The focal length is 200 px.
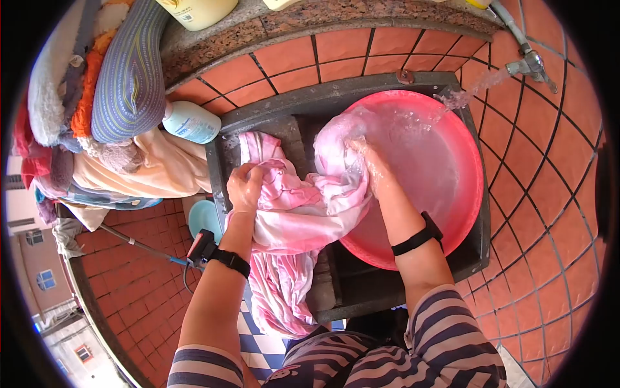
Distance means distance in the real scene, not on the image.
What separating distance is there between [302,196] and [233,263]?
17.4cm

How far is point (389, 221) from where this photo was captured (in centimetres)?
33.9

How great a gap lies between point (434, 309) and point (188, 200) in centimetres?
153.3

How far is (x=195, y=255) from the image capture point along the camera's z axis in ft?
0.912

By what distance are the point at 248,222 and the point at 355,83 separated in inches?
14.94

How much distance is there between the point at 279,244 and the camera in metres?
0.334

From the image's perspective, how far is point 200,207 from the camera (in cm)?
113.6

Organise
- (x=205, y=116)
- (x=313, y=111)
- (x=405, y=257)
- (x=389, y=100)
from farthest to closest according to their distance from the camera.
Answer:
1. (x=313, y=111)
2. (x=389, y=100)
3. (x=205, y=116)
4. (x=405, y=257)

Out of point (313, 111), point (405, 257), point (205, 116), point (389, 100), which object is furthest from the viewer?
point (313, 111)

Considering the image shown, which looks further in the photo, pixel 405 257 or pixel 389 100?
pixel 389 100

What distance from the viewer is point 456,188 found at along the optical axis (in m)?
0.455

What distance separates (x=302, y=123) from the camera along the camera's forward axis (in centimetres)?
51.7

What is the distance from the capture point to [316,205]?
38.0cm

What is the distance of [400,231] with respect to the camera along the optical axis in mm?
319

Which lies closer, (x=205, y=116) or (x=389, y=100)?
(x=205, y=116)

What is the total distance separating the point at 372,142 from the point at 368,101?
4.53 inches

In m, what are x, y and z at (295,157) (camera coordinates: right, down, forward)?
(-0.030, -0.086, 0.464)

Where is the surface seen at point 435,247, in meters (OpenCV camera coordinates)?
(0.213, 0.090, 0.275)

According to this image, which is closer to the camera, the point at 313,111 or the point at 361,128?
the point at 361,128

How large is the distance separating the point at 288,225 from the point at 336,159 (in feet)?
0.499

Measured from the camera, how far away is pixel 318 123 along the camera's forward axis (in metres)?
0.521

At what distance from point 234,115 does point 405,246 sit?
1.517 feet

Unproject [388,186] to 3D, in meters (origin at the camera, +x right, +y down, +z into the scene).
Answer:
(0.145, -0.012, 0.338)
